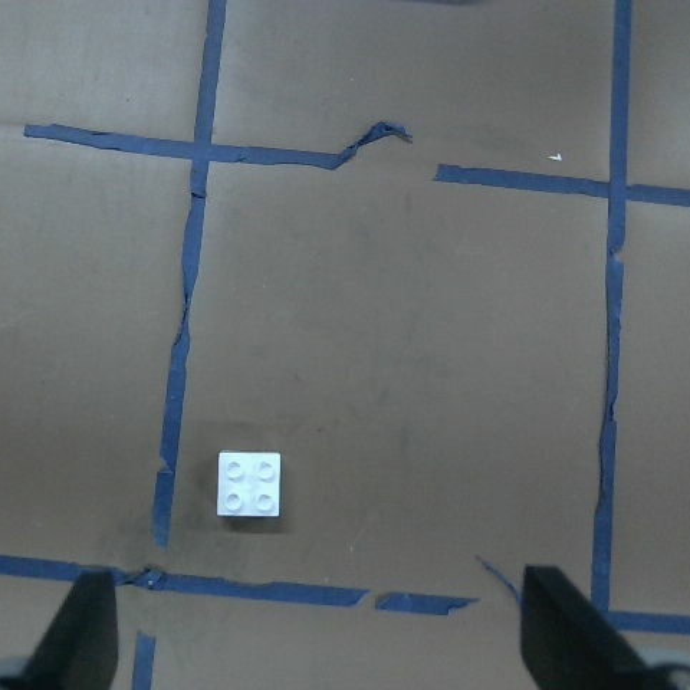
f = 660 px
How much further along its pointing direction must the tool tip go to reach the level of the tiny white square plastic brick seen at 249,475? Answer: 18.1 cm ahead.
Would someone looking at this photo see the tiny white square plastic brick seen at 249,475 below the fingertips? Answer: No.
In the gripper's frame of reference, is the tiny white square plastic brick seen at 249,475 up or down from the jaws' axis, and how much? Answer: The gripper should go 2.5 cm down.
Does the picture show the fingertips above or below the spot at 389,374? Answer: The fingertips appear below the spot at 389,374 in the picture.
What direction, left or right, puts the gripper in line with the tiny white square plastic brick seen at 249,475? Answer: Confirmed: left.
